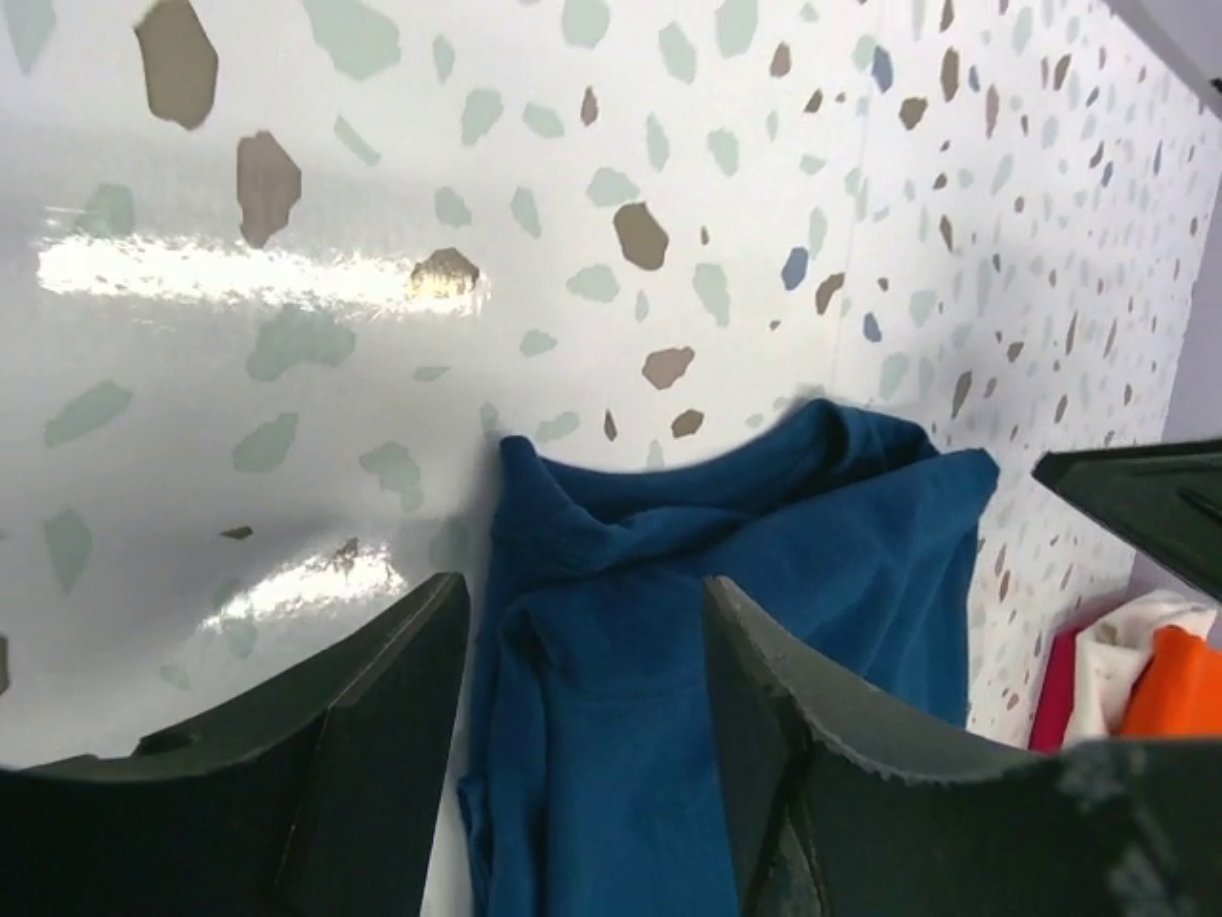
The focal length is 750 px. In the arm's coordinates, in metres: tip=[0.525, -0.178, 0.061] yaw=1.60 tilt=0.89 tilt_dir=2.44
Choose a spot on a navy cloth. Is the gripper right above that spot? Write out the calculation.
Navy cloth: at (837, 516)
Going straight down, the gripper lands at: (460, 528)
Error right in the image ≈ 0.110 m
Error up in the image ≈ -0.009 m
Image right, in the arm's axes = (cos(yaw), sin(yaw)) = (cos(1.60), sin(1.60)) = (-0.029, 1.000)
Image up, in the arm's axes = (-sin(yaw), cos(yaw)) = (-1.000, -0.029)
Move = error right × image right + error up × image up = 0.110 × (-0.029, 1.000) + (-0.009) × (-1.000, -0.029) = (0.006, 0.110) m
Target = tip + move = (0.525, -0.178) + (0.006, 0.110) = (0.531, -0.068) m
Length of the move = √(0.006² + 0.110²) = 0.110 m
Lined up (within 0.02 m)? 0.110 ≥ 0.02, so no
